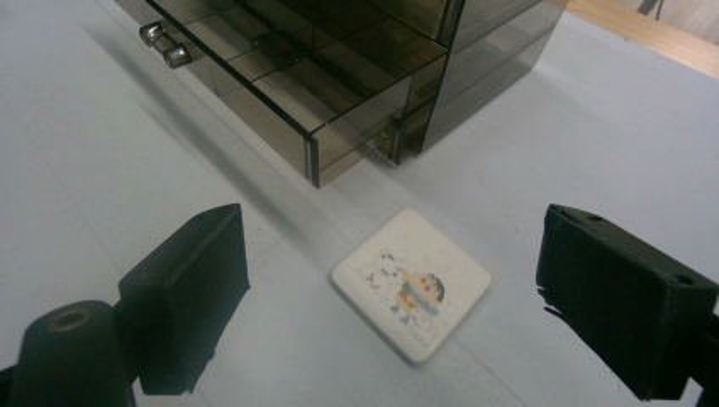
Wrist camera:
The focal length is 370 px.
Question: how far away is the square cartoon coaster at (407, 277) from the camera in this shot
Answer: 17.8 centimeters or so.

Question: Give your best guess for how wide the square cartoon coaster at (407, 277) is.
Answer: About 5.7 centimeters.

